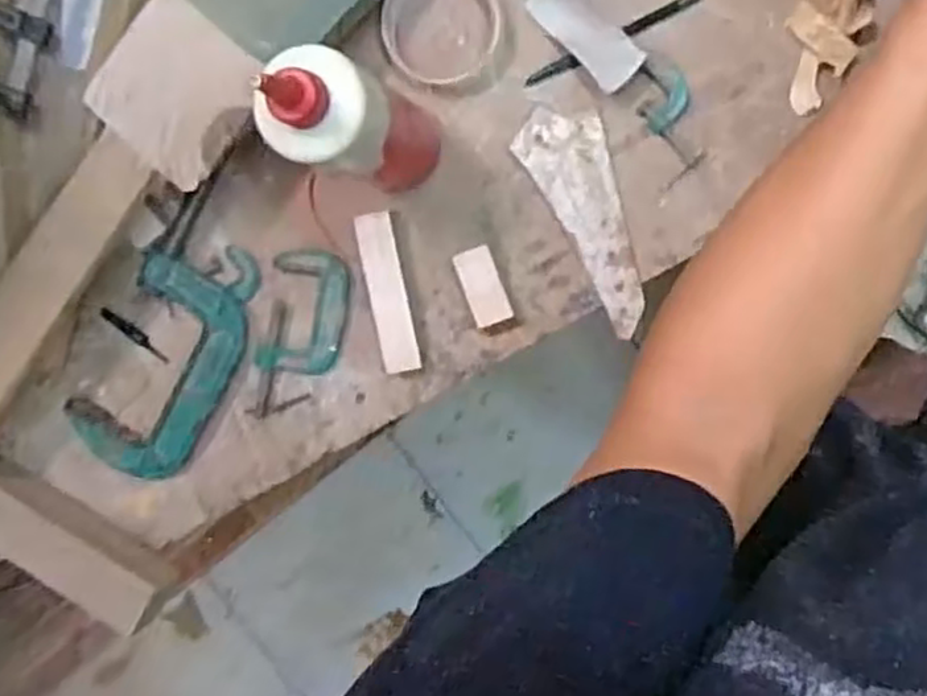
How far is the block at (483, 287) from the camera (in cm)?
67.1
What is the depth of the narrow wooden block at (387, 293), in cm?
68.3
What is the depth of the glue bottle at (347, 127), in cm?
57.5
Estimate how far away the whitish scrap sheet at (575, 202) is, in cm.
67.1
